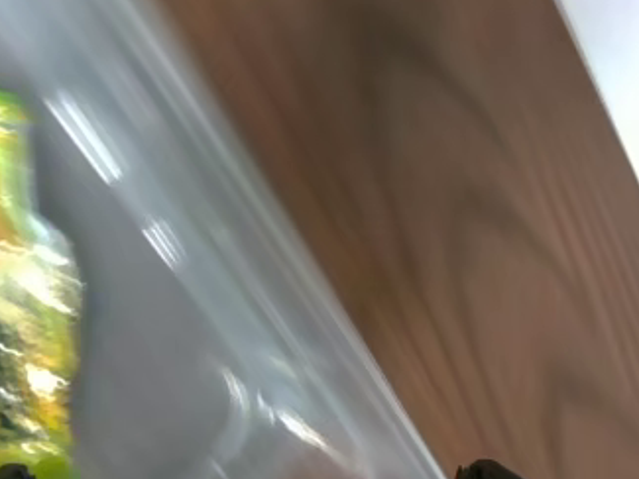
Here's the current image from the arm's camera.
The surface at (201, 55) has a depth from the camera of 24 centimeters.
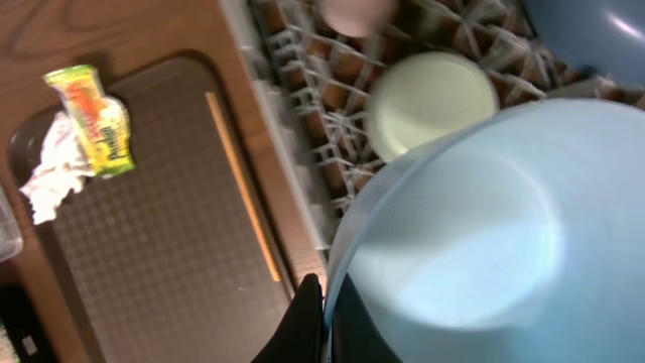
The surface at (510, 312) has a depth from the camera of 14 centimeters.
